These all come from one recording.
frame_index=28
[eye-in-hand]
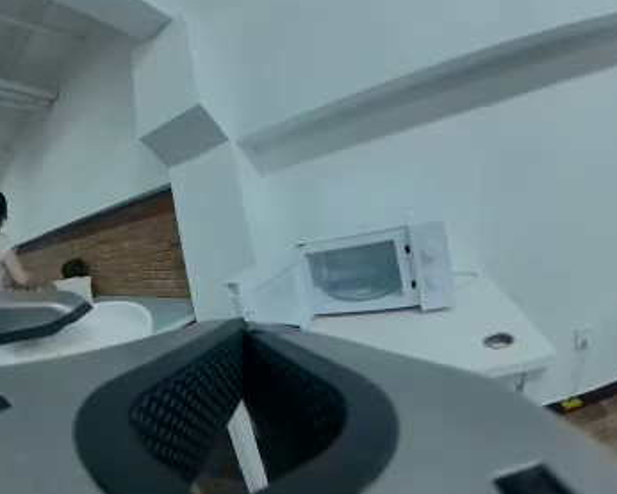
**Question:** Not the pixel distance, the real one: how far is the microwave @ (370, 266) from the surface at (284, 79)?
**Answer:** I get 0.738 metres.

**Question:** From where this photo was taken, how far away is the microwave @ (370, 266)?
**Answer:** Somewhere near 0.817 metres.

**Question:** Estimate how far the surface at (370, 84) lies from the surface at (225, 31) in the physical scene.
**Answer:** Roughly 0.718 metres.

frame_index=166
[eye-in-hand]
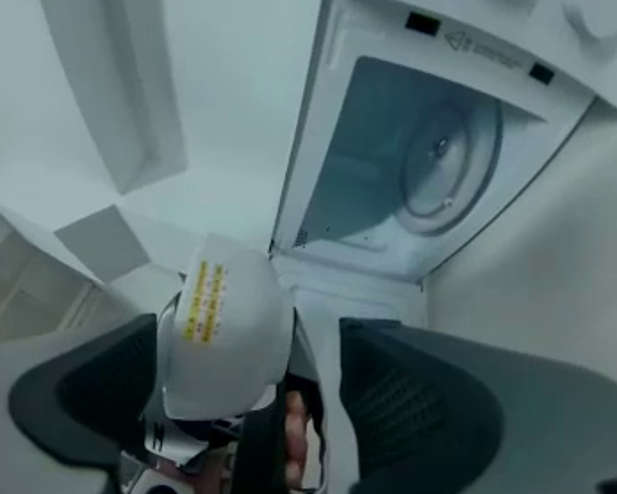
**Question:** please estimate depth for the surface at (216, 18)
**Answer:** Close to 0.341 metres.

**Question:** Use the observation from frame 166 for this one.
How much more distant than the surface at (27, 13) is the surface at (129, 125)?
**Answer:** Approximately 0.362 metres.

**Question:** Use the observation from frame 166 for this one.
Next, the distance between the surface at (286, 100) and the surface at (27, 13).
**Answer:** Somewhere around 0.520 metres.

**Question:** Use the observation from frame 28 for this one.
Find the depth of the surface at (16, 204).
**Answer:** Somewhere near 2.231 metres.

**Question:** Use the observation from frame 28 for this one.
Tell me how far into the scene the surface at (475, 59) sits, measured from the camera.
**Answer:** 0.755 metres, roughly.

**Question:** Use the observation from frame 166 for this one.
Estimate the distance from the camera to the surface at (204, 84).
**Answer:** Depth: 0.460 metres.

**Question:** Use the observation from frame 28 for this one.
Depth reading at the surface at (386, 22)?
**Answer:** Close to 0.743 metres.

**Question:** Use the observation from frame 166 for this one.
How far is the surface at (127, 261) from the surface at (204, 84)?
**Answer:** About 0.707 metres.

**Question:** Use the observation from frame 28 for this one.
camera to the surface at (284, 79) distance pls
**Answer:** Its depth is about 0.898 metres.

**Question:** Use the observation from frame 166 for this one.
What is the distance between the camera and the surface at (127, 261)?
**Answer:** 0.841 metres from the camera.

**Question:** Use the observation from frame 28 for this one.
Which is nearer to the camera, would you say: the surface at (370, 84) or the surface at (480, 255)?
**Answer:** Closer: the surface at (370, 84)

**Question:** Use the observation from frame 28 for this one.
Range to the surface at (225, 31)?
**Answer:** It's 0.922 metres away.

